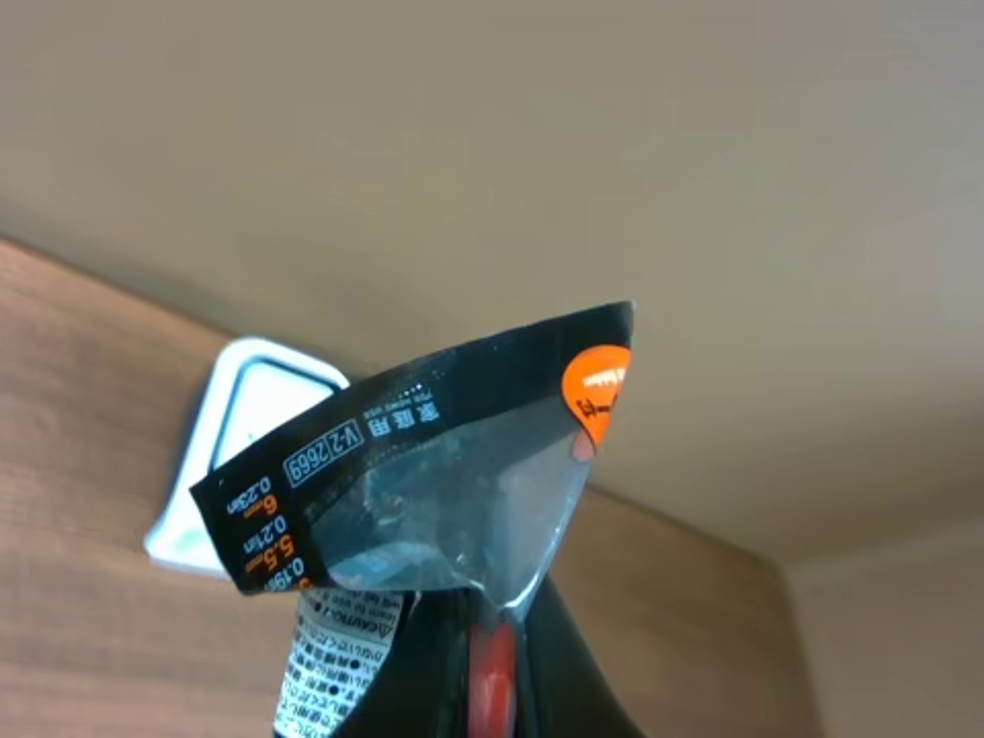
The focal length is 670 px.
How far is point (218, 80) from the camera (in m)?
0.343
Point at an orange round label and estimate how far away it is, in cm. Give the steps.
Position in the image: (597, 370)
Edges: (579, 420), (605, 345)
Size in pixels = sqrt((605 - 579)**2 + (420 - 345)**2) = 79 px
Actual size ~ 1.2 cm
Distance from the camera = focal length * actual size / size in pixels = 670 * 1.2 / 79 = 10.2 cm
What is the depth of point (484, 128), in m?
0.367
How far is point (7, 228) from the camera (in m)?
0.423
